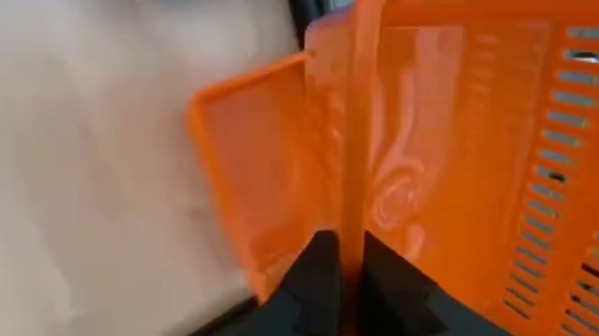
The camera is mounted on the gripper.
How far away from the viewer does point (224, 66) sit? Answer: About 28.1 centimeters.
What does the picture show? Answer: A blurry close-up of orange plastic with rows of slots, with a dark object at the bottom and a pale surface on the left.
Figure out whether point (50, 269) or the point located at (251, 186) is nearer the camera. Answer: Point (50, 269), by the look of it.
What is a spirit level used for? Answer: It is used to check whether a surface is perfectly horizontal or vertical.
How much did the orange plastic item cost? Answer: The photo can't show what it cost.
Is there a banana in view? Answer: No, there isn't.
